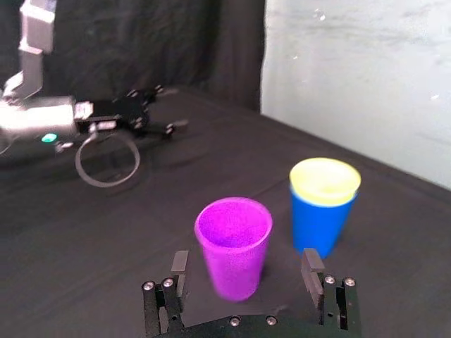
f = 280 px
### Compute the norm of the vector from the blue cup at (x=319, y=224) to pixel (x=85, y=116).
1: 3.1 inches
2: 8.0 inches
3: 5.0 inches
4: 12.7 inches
4

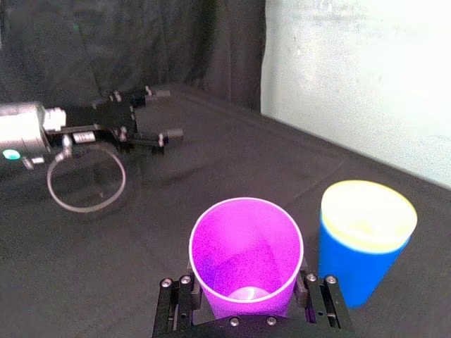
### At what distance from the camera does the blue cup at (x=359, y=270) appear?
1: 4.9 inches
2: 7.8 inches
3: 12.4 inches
2

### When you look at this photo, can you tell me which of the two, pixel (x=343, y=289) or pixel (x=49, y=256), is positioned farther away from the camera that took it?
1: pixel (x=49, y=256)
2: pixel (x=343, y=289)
1

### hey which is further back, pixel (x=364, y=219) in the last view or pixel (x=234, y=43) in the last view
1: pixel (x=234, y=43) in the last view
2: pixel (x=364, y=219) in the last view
1

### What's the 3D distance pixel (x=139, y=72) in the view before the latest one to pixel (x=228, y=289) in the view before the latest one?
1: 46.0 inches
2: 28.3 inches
2

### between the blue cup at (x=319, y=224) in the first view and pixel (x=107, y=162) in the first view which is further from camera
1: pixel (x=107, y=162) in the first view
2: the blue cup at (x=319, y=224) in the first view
1

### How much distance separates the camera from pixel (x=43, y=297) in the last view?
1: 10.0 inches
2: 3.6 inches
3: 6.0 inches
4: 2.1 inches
1

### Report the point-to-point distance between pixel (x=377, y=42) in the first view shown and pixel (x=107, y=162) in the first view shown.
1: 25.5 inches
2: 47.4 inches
1

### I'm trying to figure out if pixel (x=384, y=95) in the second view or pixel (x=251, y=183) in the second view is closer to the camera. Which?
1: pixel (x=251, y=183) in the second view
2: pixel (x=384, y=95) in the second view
1

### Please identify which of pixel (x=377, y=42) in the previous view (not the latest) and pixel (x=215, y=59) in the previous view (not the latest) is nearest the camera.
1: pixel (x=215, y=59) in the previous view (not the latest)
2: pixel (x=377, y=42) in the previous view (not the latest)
2

